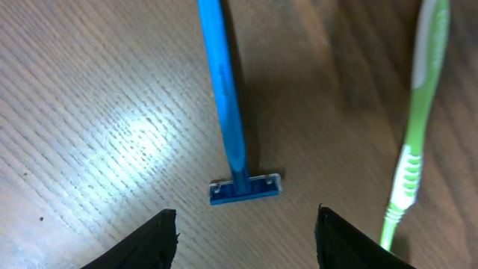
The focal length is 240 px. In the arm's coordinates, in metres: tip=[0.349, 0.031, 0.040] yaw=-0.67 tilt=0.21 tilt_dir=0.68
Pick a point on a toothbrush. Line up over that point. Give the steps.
Toothbrush: at (434, 19)
Spot straight below the gripper: (235, 180)
Error right in the picture ~ 0.098 m
Error up in the picture ~ 0.083 m
Picture right, in the arm's axes = (cos(yaw), sin(yaw)) = (cos(-0.67), sin(-0.67)) = (0.784, -0.621)
Picture up, in the arm's axes = (-sin(yaw), cos(yaw)) = (0.621, 0.784)
Move = error right * picture right + error up * picture up = 0.098 * (0.784, -0.621) + 0.083 * (0.621, 0.784) = (0.128, 0.004) m
Goal = tip + move = (0.349, 0.031) + (0.128, 0.004) = (0.477, 0.035) m
Distance to move = sqrt(0.128**2 + 0.004**2) = 0.128 m
Lined up before moving (within 0.02 m)? 0.128 >= 0.02, so no
